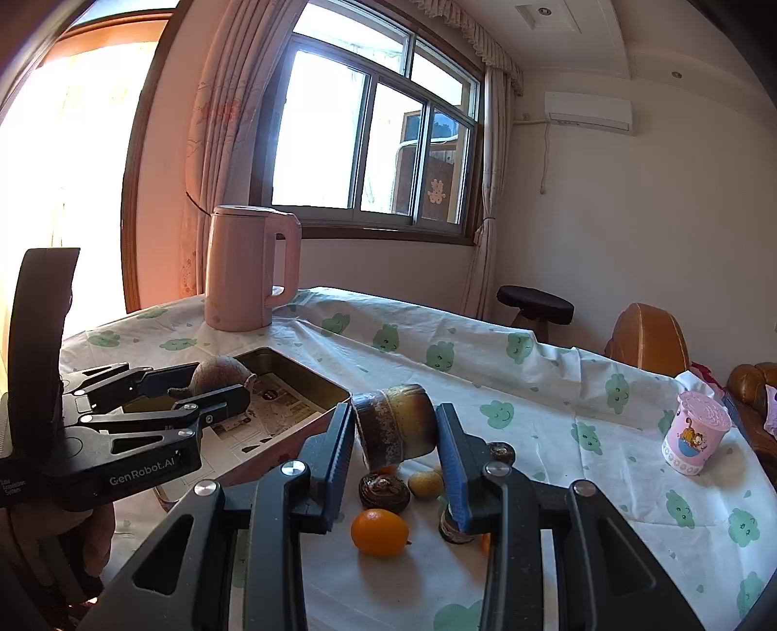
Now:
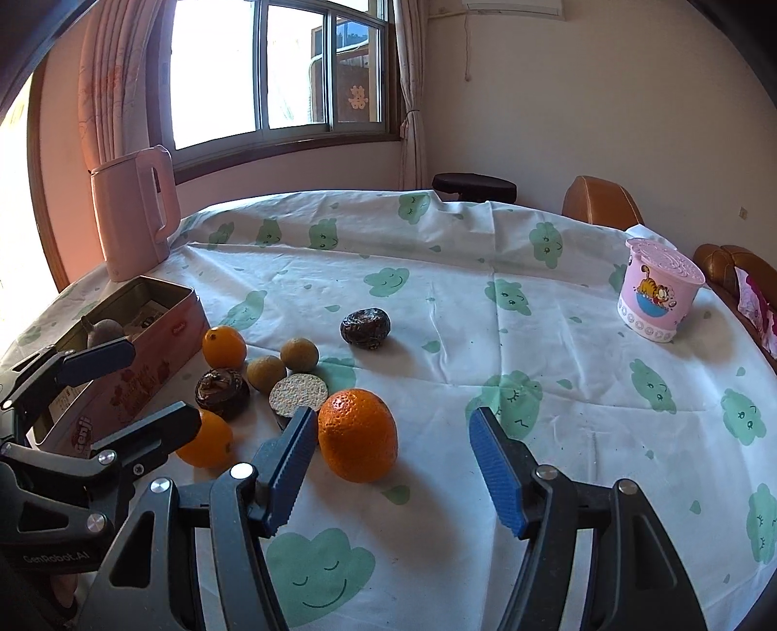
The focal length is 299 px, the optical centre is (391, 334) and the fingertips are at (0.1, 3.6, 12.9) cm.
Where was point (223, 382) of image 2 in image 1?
[395, 488]
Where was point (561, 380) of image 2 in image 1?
[621, 505]
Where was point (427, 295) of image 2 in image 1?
[531, 432]
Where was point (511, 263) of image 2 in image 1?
[589, 408]
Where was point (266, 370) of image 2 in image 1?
[433, 484]
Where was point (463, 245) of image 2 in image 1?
[556, 390]
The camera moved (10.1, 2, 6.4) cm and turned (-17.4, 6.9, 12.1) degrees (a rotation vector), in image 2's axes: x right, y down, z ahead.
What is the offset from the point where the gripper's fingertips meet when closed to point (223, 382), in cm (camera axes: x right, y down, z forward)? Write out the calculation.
Same point in image 1: (395, 488)
Lens distortion: too large to triangulate
Depth by eye ≈ 16.7 cm
Right of the camera ≈ -10.7 cm
Down from the camera ≈ 3.1 cm
Offset = (right, down, depth) - fingertips = (-10.7, 3.1, 16.7) - (0.1, 3.6, 12.9) = (-10.8, -0.5, 3.8) cm
Is that point where the fingertips would close? no
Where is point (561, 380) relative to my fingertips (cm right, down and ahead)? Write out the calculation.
Same point in image 1: (621, 505)
Lens distortion: too large to triangulate
Depth by eye ≈ 19.1 cm
Right of the camera ≈ 12.3 cm
Down from the camera ≈ 3.3 cm
Offset = (right, down, depth) - fingertips = (12.3, 3.3, 19.1) - (0.1, 3.6, 12.9) = (12.2, -0.3, 6.2) cm
Is that point where the fingertips would close? no
